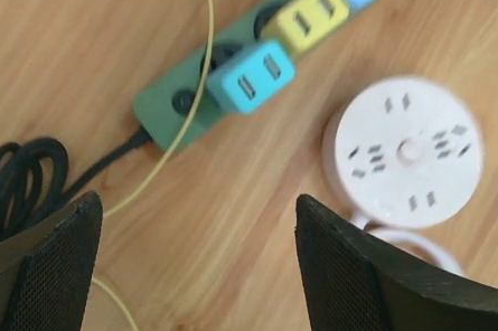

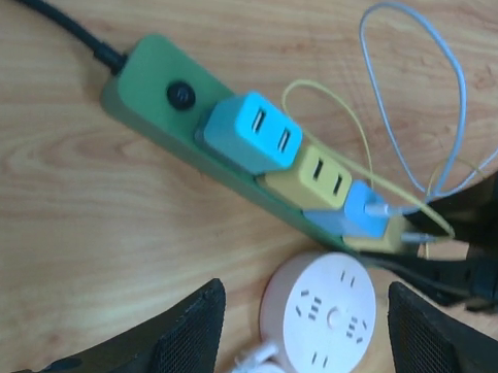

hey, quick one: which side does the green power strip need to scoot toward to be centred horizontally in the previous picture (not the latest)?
right
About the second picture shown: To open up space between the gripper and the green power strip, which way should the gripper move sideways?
right
